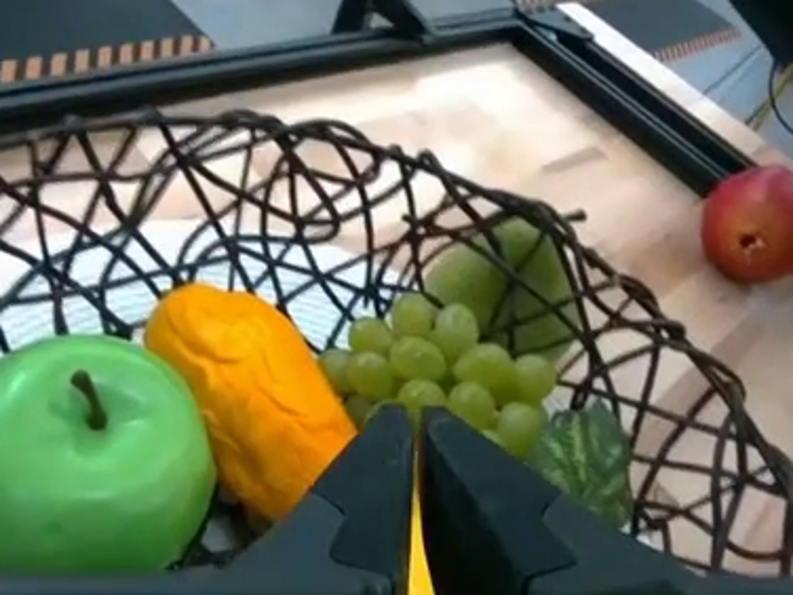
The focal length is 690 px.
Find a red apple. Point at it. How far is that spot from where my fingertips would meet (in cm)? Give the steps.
Where the fingertips would meet: at (417, 433), depth ~ 11.0 cm
Red apple: at (766, 212), depth ~ 44.4 cm
Ahead = object depth - fingertip depth = 44.4 - 11.0 = 33.4 cm
Right of the fingertips ~ 26.0 cm
Down from the fingertips ~ -8.6 cm
Total distance = sqrt(ahead**2 + right**2 + down**2) = sqrt(33.4**2 + 26.0**2 + (-8.6)**2) = 43.2 cm
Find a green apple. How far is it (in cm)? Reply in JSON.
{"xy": [68, 465], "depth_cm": 18.3}
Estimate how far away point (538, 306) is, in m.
0.279
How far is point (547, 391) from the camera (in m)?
0.251
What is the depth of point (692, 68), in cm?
284.6
